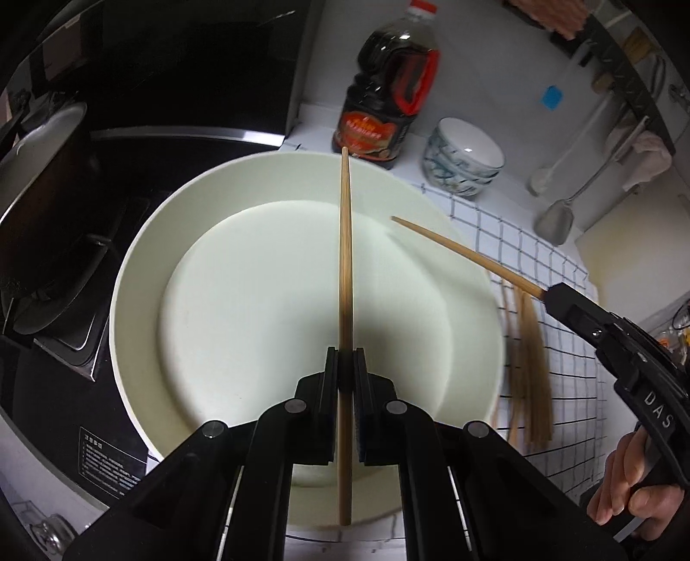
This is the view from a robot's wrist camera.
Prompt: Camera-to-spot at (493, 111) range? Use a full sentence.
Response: By my estimate, the spot at (493, 111) is 31.5 centimetres from the camera.

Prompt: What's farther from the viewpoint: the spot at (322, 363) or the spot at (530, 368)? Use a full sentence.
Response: Between the spot at (322, 363) and the spot at (530, 368), the one lying at greater depth is the spot at (530, 368).

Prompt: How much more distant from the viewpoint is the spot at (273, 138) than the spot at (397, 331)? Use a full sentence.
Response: The camera's distance to the spot at (273, 138) is greater than its distance to the spot at (397, 331) by 10.8 centimetres.

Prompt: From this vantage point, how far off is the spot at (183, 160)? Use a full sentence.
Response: The range from the camera to the spot at (183, 160) is 28.7 centimetres.

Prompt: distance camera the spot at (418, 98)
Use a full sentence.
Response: The distance from the camera to the spot at (418, 98) is 25.1 centimetres.

